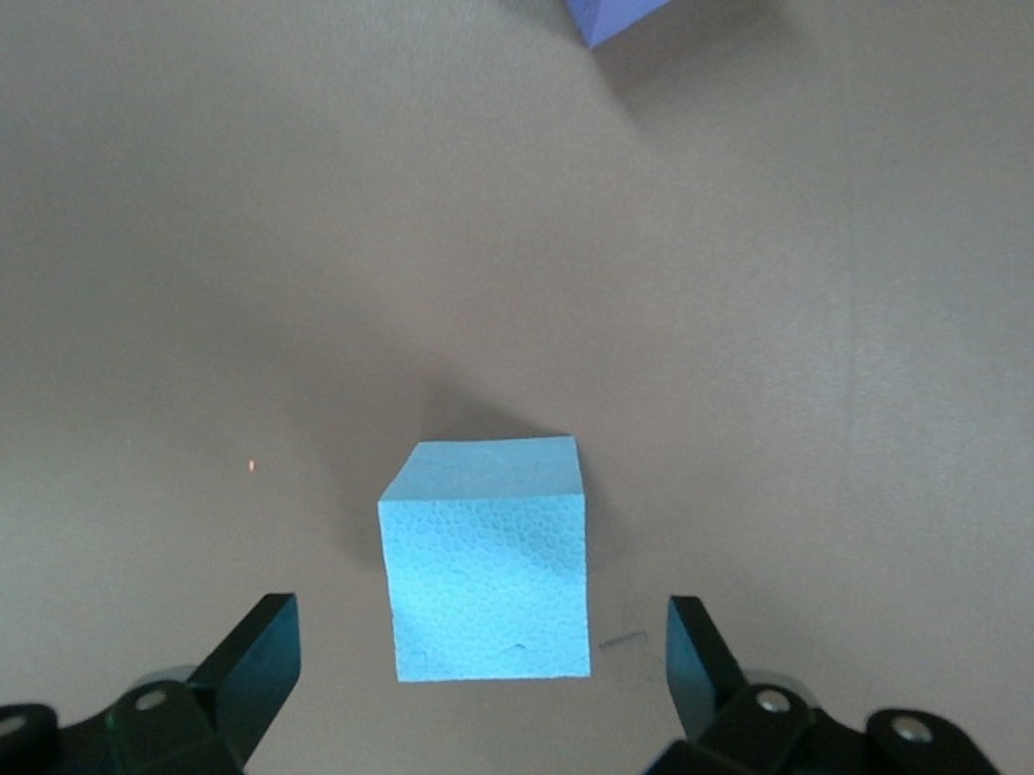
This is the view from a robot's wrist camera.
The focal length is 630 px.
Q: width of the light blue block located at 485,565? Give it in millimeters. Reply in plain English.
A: Width-wise, the light blue block located at 485,565 comes in at 58 millimeters.
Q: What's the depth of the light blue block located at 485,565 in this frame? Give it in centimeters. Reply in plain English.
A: From the viewpoint of this photo, the light blue block located at 485,565 is 18.0 centimeters away.
